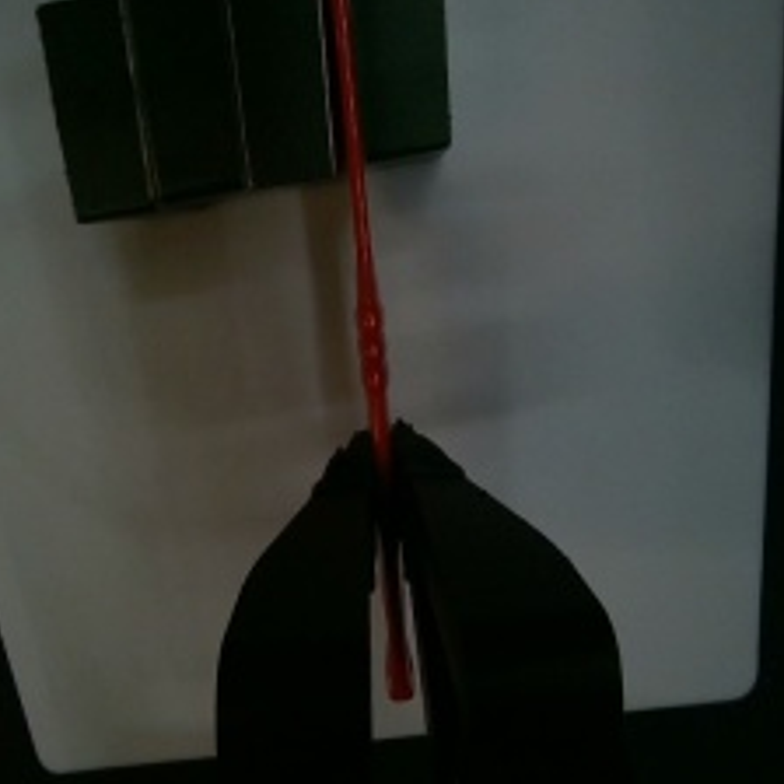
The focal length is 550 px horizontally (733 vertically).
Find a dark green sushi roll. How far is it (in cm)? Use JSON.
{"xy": [250, 99], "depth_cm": 11.4}
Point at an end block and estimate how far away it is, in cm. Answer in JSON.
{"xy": [404, 82], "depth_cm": 11.4}
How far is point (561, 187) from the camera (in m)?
0.160
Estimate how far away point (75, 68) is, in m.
0.118
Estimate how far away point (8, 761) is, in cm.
22.7
